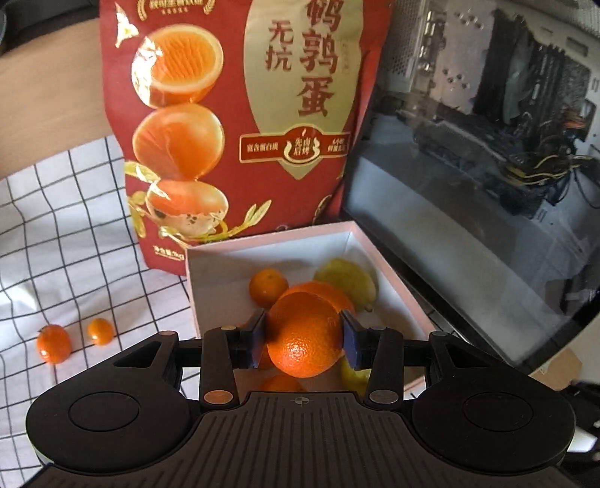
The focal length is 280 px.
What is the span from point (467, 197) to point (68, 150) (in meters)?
0.474

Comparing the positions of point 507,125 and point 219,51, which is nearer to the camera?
point 219,51

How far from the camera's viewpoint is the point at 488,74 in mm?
174

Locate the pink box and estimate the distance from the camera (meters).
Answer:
[270, 240], 0.296 meters

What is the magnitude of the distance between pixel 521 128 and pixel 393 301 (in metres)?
0.248

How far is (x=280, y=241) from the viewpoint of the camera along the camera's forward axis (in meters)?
0.302

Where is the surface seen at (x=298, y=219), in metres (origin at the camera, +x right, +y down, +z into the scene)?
(-0.002, -0.030, 0.308)

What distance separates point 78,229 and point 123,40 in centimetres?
22.7

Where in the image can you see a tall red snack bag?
[240, 113]

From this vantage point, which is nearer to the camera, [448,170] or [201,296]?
[201,296]

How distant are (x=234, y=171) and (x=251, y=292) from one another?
126 mm

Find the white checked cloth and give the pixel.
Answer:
[56, 244]

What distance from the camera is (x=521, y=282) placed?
0.202 metres

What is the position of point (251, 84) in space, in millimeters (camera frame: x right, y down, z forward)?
(-40, -133, 199)

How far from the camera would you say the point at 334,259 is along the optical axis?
0.968 ft

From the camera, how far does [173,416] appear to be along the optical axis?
0.050 meters

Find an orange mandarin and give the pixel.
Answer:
(305, 334)

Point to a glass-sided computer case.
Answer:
(488, 169)

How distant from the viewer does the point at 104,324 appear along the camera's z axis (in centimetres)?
23.1

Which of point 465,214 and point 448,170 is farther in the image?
point 448,170

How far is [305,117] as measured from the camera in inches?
9.28

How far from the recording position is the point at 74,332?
233 millimetres
